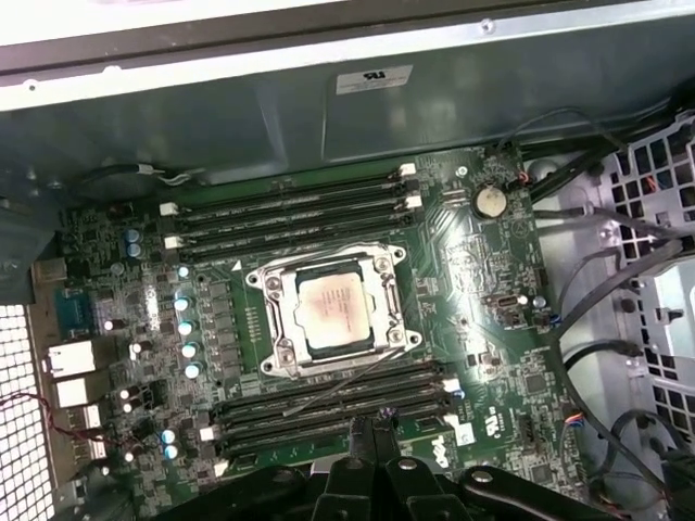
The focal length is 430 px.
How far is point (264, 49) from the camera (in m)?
0.129
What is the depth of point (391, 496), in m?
0.101
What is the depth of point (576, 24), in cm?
13.7
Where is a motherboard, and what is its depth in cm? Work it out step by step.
Location: (247, 315)
Endpoints: (55, 385), (557, 317)
Apparent span = √((557 − 55)² + (385 − 317)²) = 507 px
Real span ≈ 30.2 cm
Distance from the camera = focal length × real span / apparent span = 430 × 30.2 / 507 = 25.6 cm
